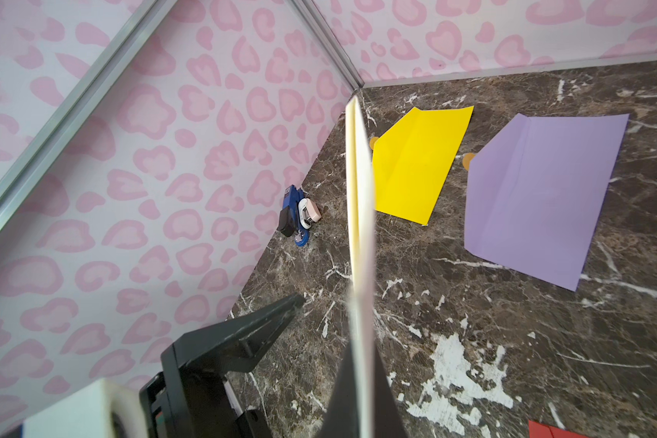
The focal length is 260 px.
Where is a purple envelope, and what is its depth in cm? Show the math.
Position in the image: (541, 171)
Opposite edges: (510, 268), (556, 117)
Apparent span = √((556 − 510)² + (268 − 117)²) = 158 px
True span ≈ 21.7 cm
Distance = focal length × true span ÷ apparent span = 260 × 21.7 ÷ 158 = 35.7 cm
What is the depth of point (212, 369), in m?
0.172
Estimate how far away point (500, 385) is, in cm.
28.1
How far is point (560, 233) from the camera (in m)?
0.309
